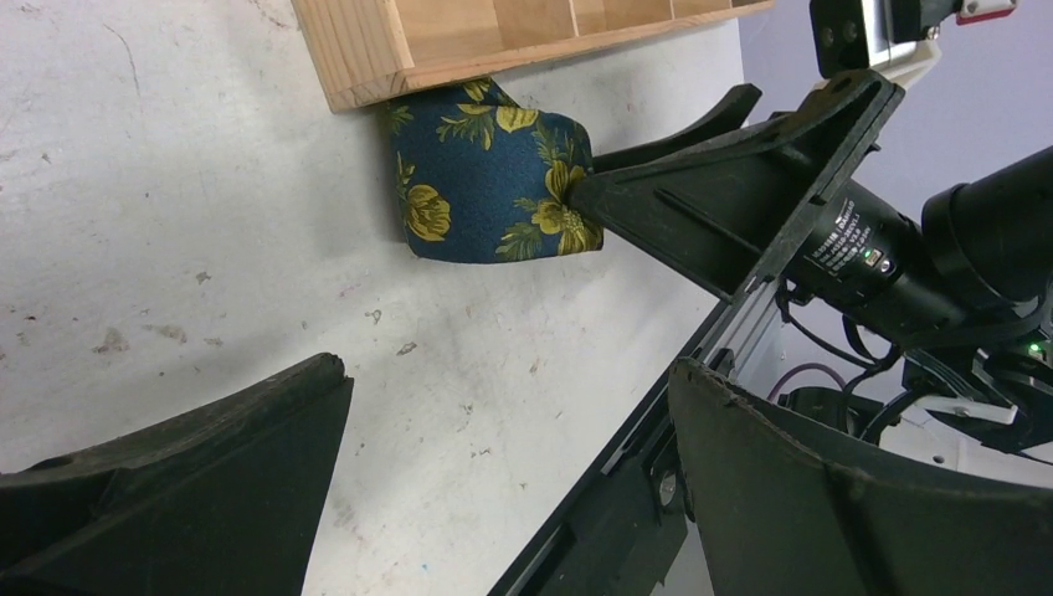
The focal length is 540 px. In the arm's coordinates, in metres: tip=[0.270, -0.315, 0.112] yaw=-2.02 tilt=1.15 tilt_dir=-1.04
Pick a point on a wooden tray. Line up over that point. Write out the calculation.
Wooden tray: pixel (393, 49)
Going straight down, the gripper lands at: (312, 341)
Error right in the picture ≈ 0.001 m
Error up in the picture ≈ 0.102 m
Picture right, in the arm's axes = (cos(yaw), sin(yaw)) = (cos(-2.02), sin(-2.02)) = (-0.434, -0.901)
Picture up, in the arm's axes = (-sin(yaw), cos(yaw)) = (0.901, -0.434)
Move = error right · picture right + error up · picture up = 0.001 · (-0.434, -0.901) + 0.102 · (0.901, -0.434) = (0.091, -0.045) m
New position = tip + move = (0.270, -0.315) + (0.091, -0.045) = (0.361, -0.360) m
Distance to move = √(0.091² + (-0.045)²) = 0.102 m
Lined up already (within 0.02 m)? 0.102 ≥ 0.02, so no
